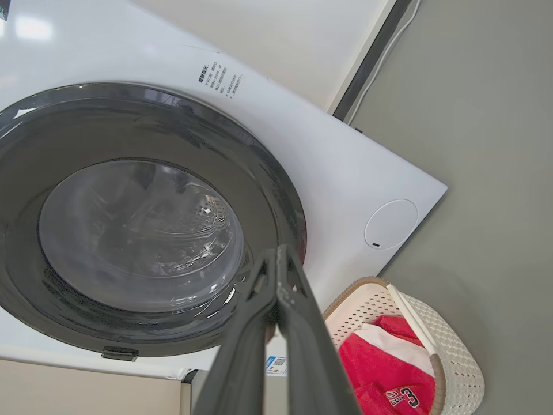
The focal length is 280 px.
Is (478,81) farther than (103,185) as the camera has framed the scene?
Yes

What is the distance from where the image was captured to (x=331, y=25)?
667 mm

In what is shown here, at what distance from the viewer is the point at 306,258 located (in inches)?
19.67

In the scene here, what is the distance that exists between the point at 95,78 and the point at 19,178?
0.150 metres

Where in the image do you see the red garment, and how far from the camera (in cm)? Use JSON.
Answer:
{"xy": [383, 357], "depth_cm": 45.3}

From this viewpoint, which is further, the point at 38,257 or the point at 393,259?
the point at 393,259

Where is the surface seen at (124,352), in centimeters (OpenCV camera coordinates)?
(-27.6, 26.5, 50.0)

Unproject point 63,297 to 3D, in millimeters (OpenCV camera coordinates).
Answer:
(-346, 146, 442)

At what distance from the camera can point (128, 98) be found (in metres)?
0.296

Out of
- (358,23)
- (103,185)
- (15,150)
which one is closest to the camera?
(15,150)

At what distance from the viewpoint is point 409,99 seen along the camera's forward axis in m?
0.663

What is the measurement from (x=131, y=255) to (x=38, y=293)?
0.145 meters

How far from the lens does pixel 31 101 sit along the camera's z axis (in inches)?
11.23

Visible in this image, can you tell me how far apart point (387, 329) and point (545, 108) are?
430mm

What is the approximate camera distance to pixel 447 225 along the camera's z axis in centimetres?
49.4

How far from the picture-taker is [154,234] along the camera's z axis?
45.0 centimetres

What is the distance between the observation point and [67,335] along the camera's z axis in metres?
0.463

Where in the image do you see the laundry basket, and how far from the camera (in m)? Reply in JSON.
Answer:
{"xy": [458, 357], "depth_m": 0.351}

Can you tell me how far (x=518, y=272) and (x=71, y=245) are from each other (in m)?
0.654
